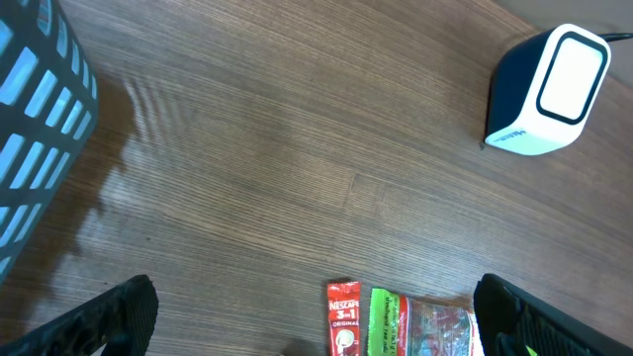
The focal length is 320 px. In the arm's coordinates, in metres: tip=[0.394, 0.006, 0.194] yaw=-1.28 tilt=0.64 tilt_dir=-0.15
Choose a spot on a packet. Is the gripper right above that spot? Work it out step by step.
Packet: at (343, 292)
Spot straight below the gripper: (247, 241)
Offset right in the picture ≈ 0.095 m
Offset up in the picture ≈ -0.050 m
Picture right, in the arm's axes = (cos(yaw), sin(yaw)) = (cos(-1.28), sin(-1.28)) = (0.287, -0.958)
Picture up, in the arm's axes = (-sin(yaw), cos(yaw)) = (0.958, 0.287)
Move = offset right × picture right + offset up × picture up = 0.095 × (0.287, -0.958) + (-0.050) × (0.958, 0.287) = (-0.021, -0.105) m
Goal = tip + move = (0.394, 0.006) + (-0.021, -0.105) = (0.373, -0.099) m
Length of the move = √((-0.021)² + (-0.105)²) = 0.107 m
Lined up (within 0.02 m)? 0.107 ≥ 0.02, so no
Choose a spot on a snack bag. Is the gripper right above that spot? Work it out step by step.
Snack bag: at (418, 327)
Spot straight below the gripper: (247, 241)
Offset right in the picture ≈ 0.181 m
Offset up in the picture ≈ -0.093 m
Picture right, in the arm's axes = (cos(yaw), sin(yaw)) = (cos(-1.28), sin(-1.28)) = (0.287, -0.958)
Picture up, in the arm's axes = (-sin(yaw), cos(yaw)) = (0.958, 0.287)
Move = offset right × picture right + offset up × picture up = 0.181 × (0.287, -0.958) + (-0.093) × (0.958, 0.287) = (-0.037, -0.200) m
Goal = tip + move = (0.394, 0.006) + (-0.037, -0.200) = (0.357, -0.194) m
Length of the move = √((-0.037)² + (-0.200)²) = 0.203 m
Lined up (within 0.02 m)? 0.203 ≥ 0.02, so no
